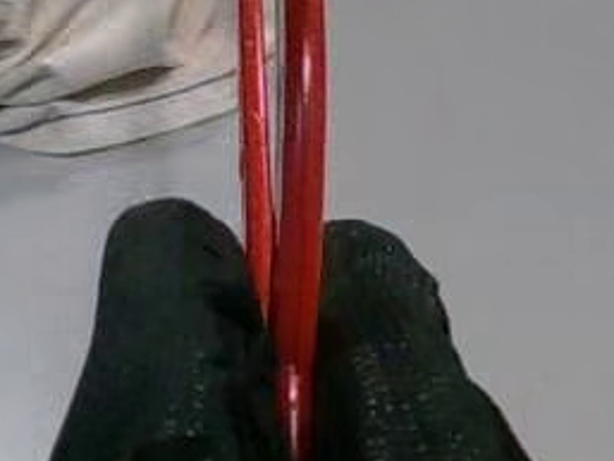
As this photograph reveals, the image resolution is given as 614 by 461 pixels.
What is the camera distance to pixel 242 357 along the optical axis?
0.068 meters

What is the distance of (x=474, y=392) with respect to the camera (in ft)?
0.231

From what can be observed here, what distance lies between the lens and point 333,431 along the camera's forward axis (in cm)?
6.8

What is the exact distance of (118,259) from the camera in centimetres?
8.0

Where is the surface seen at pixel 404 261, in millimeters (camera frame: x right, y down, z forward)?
(8, 2, 82)

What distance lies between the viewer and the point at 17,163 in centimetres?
31.7

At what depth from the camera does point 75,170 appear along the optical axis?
1.042 ft

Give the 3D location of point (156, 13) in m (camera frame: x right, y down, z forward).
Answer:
(-0.053, -0.076, 0.332)

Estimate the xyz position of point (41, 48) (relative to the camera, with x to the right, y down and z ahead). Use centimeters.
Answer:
(-8.8, -6.0, 31.0)

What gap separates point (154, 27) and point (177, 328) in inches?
10.92

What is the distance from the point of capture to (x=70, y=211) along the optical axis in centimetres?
30.0

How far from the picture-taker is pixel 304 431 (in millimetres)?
70

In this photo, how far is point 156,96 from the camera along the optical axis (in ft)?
1.089
